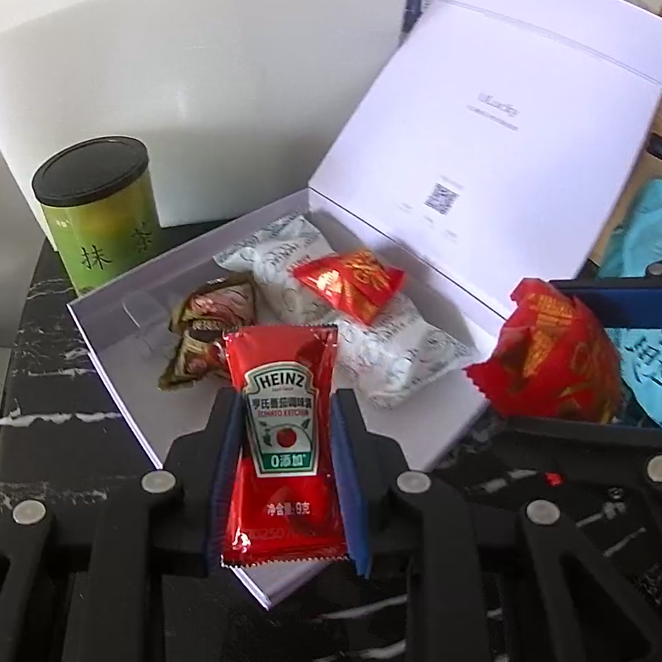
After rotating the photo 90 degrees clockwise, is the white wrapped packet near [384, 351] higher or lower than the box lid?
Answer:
Higher
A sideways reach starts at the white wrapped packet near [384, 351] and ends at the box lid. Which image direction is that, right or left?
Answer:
Right
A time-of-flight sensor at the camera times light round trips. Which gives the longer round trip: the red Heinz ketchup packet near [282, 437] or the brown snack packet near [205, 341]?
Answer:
The brown snack packet
